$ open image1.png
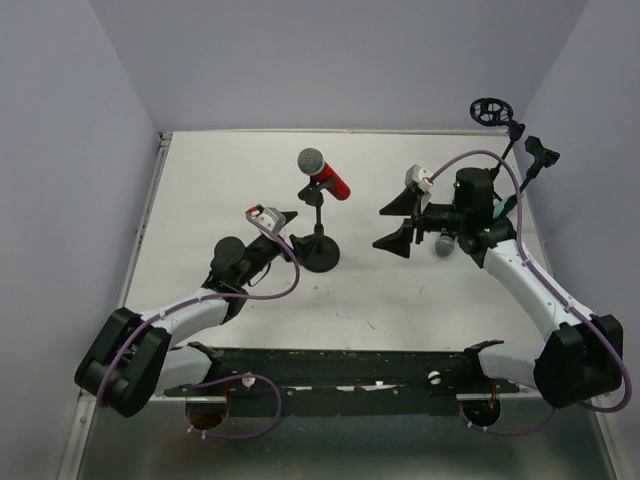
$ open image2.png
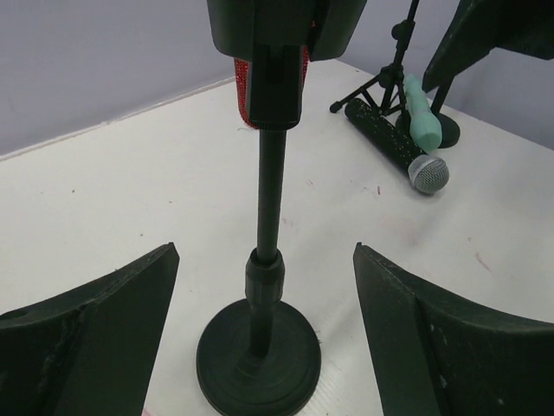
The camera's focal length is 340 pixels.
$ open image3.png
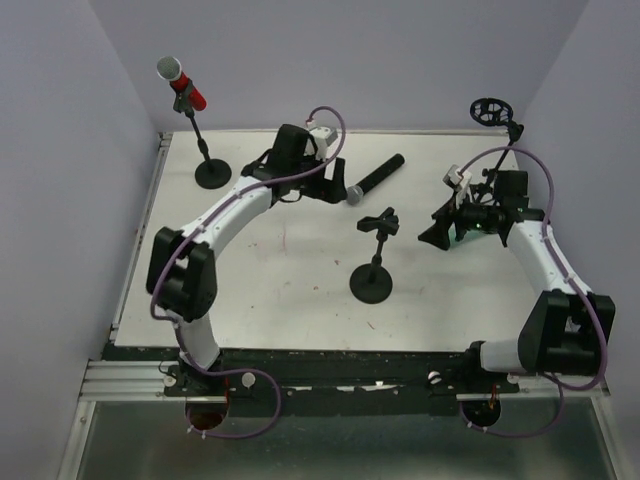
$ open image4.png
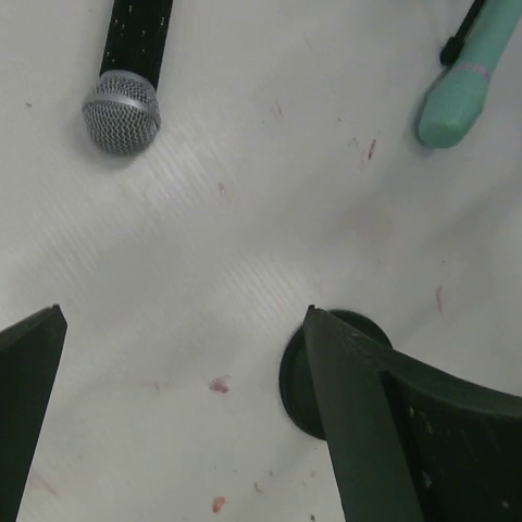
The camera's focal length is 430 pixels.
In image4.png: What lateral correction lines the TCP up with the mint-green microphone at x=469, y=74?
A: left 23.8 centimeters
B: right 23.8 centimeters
B
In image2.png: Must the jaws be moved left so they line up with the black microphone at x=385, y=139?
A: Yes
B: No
B
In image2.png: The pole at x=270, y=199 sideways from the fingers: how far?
Right 0.2 centimeters
